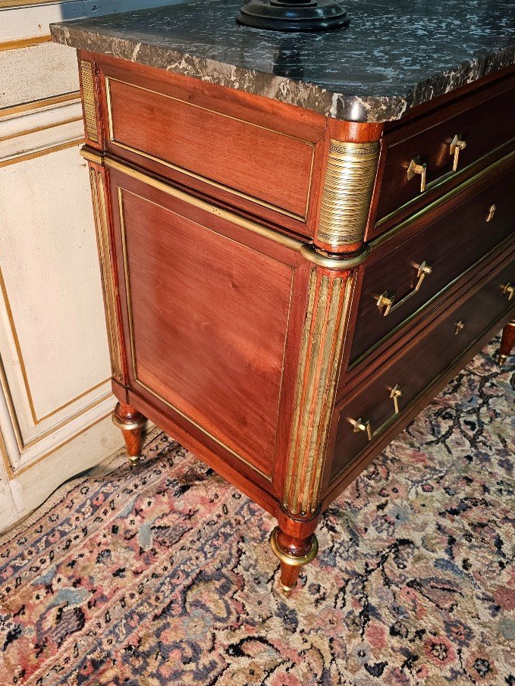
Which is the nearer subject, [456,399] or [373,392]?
[373,392]

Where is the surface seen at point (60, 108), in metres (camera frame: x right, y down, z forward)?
(-0.44, -0.53, 1.32)

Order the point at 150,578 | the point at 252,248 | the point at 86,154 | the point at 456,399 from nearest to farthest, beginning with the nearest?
1. the point at 252,248
2. the point at 86,154
3. the point at 150,578
4. the point at 456,399

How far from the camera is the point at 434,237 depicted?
126cm

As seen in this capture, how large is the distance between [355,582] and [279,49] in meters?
1.27

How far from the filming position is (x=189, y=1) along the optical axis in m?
1.45

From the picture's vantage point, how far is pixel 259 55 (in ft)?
3.11

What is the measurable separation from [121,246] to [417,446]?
116 cm

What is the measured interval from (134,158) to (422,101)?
60 cm

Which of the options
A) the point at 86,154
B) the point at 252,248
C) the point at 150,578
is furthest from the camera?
the point at 150,578

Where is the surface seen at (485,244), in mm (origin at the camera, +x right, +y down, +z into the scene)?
(577, -252, 1561)

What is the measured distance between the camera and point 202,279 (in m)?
1.23

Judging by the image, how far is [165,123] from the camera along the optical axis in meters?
1.11

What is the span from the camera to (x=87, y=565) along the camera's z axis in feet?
5.18

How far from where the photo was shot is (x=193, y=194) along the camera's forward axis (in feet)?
3.72

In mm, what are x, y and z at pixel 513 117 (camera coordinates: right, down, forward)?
(557, -491, 1326)

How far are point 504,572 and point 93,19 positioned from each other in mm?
1650

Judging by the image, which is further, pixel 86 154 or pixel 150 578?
pixel 150 578

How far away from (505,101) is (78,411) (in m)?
1.32

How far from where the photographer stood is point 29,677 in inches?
53.4

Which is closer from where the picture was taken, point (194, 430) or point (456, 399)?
point (194, 430)

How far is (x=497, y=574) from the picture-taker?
1635 mm

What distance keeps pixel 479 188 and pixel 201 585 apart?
1158mm
